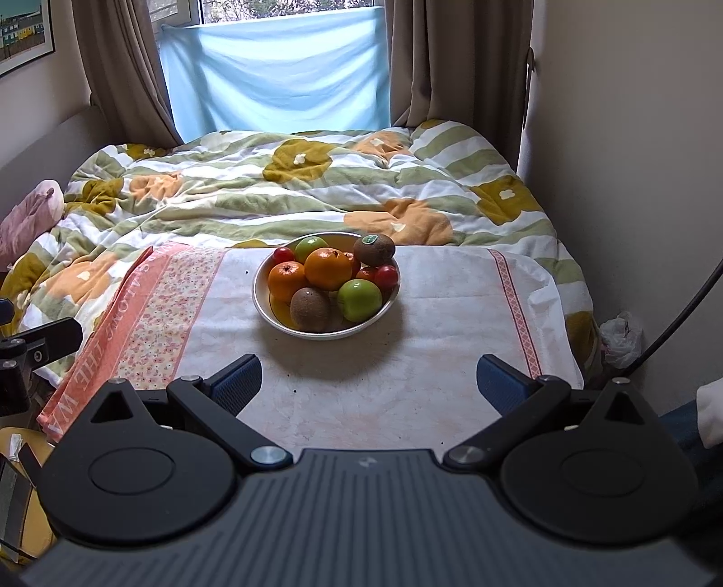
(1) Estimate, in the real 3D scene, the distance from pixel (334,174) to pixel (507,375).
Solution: Close to 984mm.
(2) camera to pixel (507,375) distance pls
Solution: Depth: 106mm.
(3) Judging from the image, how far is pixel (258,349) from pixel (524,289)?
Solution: About 388mm.
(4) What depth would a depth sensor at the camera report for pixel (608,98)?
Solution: Maybe 709mm.
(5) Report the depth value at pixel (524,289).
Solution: I'd estimate 469mm.
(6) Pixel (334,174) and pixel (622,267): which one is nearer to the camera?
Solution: Pixel (622,267) is the nearer one.
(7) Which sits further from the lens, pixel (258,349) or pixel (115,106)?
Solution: Pixel (115,106), I'd say.
